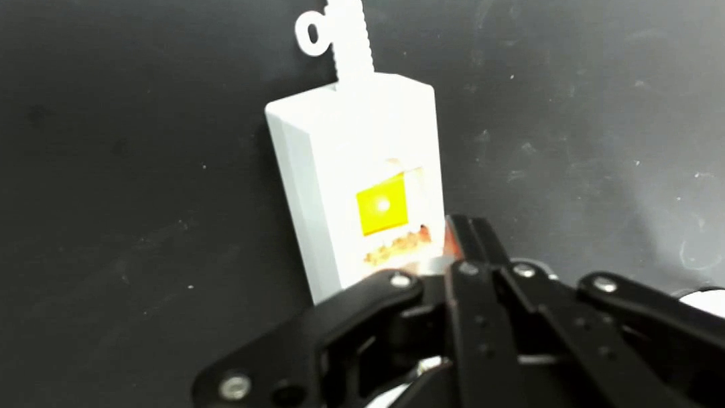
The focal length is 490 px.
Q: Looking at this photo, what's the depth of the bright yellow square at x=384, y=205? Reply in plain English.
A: 17.3cm.
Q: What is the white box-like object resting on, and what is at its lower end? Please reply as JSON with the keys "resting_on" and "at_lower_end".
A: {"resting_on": "dark surface", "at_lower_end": "black gripper"}
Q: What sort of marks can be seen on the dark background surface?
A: It has small white specks and faint, pale smudges.
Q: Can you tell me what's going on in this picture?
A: A pale, box-like object with a ridged white piece sticking out of one end lies on a dark surface. The black jaws of a gripper reach in from the bottom of the view, partly covering the object's near end. The lighting is harsh, so the white parts look washed out.
